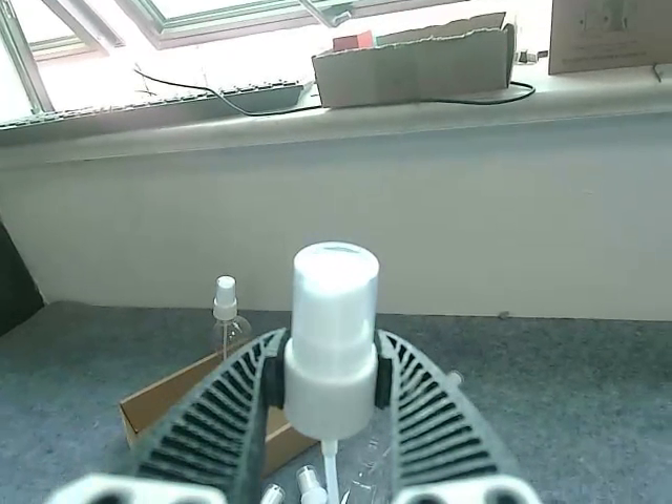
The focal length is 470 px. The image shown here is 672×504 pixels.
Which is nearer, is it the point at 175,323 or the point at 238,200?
the point at 238,200

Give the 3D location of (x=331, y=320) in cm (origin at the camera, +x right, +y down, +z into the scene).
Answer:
(-0.4, 1.5, 10.6)

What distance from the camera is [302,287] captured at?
0.11 meters

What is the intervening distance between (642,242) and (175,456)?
20.27 inches

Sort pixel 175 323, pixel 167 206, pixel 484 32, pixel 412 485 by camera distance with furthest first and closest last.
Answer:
1. pixel 175 323
2. pixel 167 206
3. pixel 484 32
4. pixel 412 485

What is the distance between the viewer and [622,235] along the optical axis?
48.0 centimetres

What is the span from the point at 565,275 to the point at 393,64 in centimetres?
29.2

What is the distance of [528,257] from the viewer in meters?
0.52

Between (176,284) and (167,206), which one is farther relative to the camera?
(176,284)

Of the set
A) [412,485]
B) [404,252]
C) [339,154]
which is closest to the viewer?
[412,485]

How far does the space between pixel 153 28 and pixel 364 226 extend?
28.77 inches

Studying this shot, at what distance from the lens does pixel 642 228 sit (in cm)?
47.1

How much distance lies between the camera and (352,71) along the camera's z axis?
1.437 feet

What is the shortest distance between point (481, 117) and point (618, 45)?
0.450 ft

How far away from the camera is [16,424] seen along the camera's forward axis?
535 millimetres

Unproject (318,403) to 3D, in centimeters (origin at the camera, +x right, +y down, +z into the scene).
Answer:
(-0.7, 3.6, 11.3)

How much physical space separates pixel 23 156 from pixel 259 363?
64.0 centimetres

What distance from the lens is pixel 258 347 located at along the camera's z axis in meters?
0.12

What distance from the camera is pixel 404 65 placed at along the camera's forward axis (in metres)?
0.42

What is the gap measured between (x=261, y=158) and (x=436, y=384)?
47.3 cm

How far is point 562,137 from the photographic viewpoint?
0.45m

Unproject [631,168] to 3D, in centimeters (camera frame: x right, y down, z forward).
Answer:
(26.5, -7.9, 44.5)

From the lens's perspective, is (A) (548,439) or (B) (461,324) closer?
(A) (548,439)
